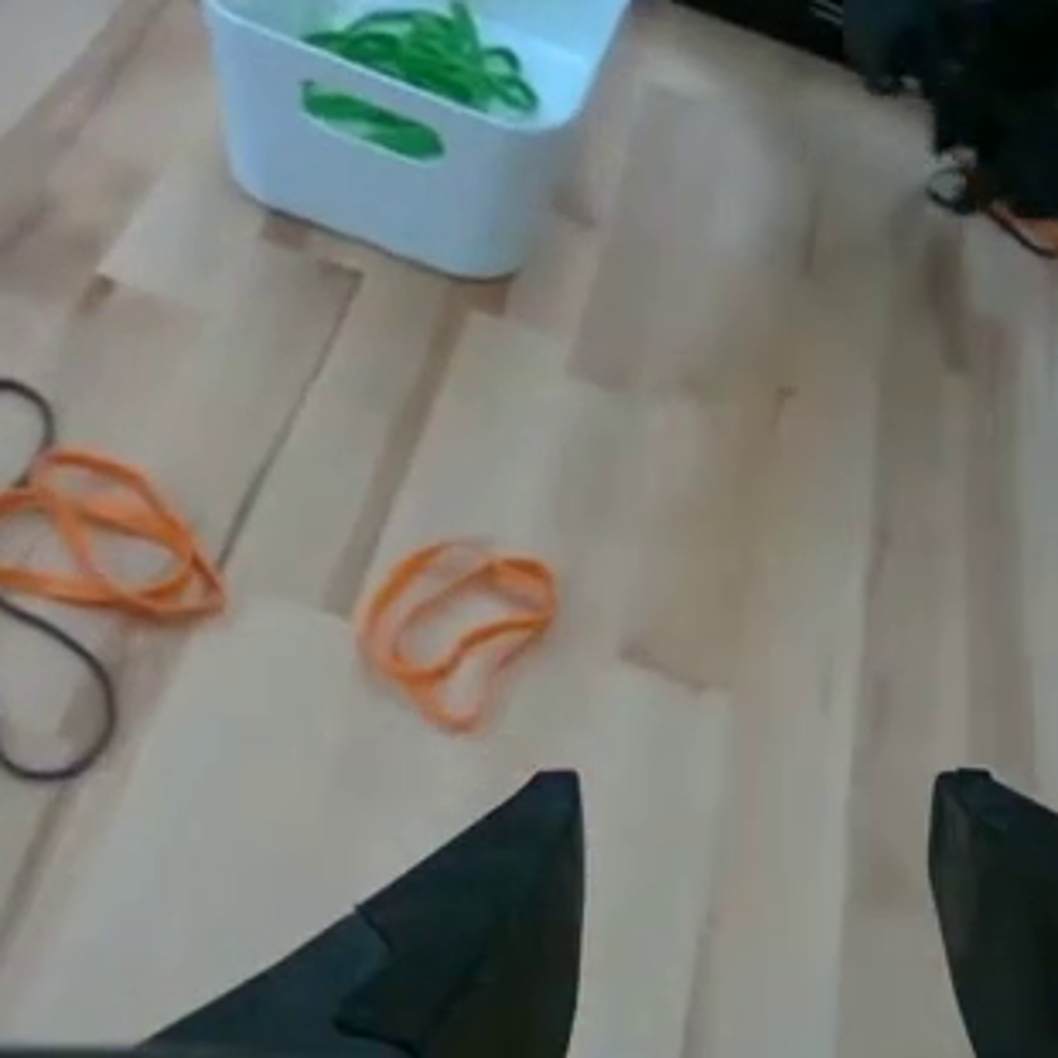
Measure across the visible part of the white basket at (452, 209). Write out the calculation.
True span ≈ 13.6 cm
Opposite edges: (226, 138), (571, 138)
Apparent span = 571 − 226 = 345 px
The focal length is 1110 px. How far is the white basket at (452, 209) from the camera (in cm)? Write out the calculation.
Depth = focal length × true span ÷ apparent span = 1110 × 13.6 ÷ 345 = 43.8 cm
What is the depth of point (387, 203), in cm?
43.1
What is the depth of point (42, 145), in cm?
43.0
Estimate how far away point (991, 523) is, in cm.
47.0
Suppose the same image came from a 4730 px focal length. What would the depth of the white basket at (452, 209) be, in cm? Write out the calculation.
Depth = focal length × true span ÷ apparent span = 4730 × 13.6 ÷ 345 = 186.5 cm
